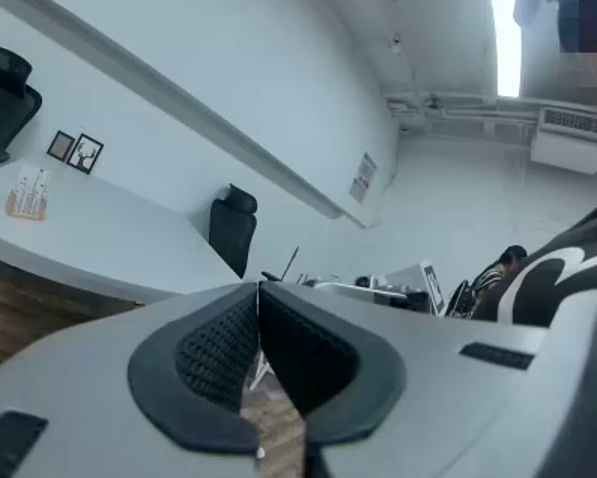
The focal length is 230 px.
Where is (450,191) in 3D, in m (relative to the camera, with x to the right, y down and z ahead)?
(1.868, -0.485, 2.564)

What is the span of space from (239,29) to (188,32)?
0.356 meters

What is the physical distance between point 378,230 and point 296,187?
4.808 feet

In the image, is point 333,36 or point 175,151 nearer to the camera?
point 175,151

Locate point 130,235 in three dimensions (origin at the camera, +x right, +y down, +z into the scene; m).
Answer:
(-0.576, 0.014, 0.665)

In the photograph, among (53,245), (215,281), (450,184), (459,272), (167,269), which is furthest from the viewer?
(450,184)

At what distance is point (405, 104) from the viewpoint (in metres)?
2.375

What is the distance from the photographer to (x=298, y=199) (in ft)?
6.975

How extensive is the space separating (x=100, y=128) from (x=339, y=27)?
215.8 cm

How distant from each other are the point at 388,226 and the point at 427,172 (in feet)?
2.870

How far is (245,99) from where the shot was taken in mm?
1236

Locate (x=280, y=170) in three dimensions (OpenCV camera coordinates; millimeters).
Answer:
(-143, -567, 1831)

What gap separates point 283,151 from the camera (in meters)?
1.612

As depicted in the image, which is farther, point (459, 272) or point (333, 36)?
point (459, 272)

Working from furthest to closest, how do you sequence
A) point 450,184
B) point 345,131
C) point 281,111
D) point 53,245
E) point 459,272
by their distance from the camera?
point 450,184 → point 459,272 → point 345,131 → point 281,111 → point 53,245

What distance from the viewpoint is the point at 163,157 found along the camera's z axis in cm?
115.8

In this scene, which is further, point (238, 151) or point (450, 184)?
point (450, 184)

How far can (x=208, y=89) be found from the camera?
3.428 feet

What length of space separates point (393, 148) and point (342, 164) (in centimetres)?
122.6

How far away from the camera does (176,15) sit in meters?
0.724

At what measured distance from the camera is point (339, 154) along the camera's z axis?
6.877 feet

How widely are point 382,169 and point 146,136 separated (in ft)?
8.911

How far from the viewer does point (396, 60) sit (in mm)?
1802
